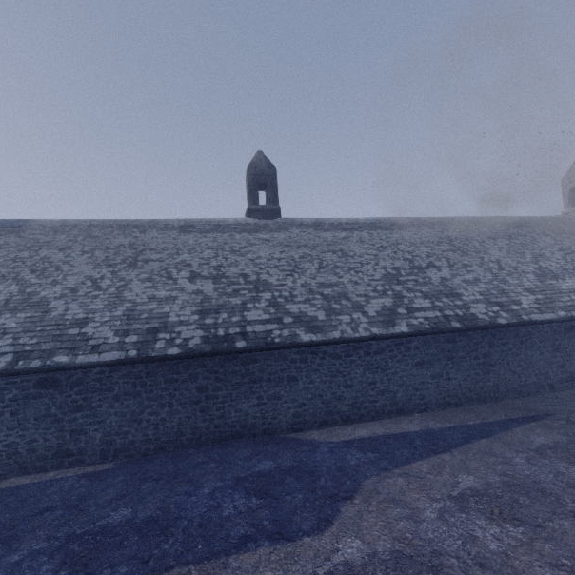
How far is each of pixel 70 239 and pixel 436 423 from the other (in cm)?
1637

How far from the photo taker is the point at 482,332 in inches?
457

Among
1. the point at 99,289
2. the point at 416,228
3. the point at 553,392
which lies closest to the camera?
the point at 99,289

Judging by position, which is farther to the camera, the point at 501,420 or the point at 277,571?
the point at 501,420

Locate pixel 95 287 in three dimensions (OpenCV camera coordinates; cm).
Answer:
(-702, -1, 1112)

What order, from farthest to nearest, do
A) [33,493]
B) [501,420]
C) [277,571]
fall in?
[501,420]
[33,493]
[277,571]

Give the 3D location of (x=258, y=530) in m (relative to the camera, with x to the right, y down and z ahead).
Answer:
(-0.53, 4.45, 5.51)

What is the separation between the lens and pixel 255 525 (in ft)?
18.5

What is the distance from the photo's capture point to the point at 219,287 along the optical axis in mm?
11796

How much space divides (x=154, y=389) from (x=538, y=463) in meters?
10.1

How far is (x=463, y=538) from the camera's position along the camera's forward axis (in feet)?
16.5

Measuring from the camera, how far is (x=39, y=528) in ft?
19.6

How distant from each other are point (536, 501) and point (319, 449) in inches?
187

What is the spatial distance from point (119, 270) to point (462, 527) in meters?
12.8

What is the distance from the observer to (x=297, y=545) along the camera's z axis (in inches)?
201

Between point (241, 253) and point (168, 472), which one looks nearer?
point (168, 472)

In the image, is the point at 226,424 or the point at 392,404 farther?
the point at 392,404

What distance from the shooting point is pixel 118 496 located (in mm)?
6908

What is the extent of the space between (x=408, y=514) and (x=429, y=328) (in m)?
6.63

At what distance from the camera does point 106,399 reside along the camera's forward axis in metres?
8.75

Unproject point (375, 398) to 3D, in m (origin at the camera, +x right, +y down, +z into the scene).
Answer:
(3.03, 3.83, 10.47)

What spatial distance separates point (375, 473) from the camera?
713 centimetres

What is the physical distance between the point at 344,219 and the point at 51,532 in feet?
55.0
